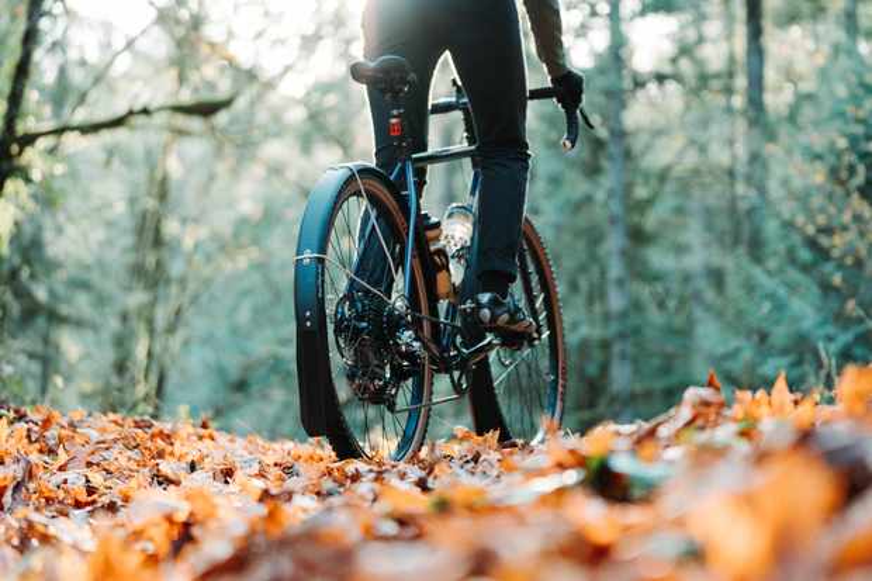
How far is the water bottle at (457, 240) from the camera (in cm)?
346.3
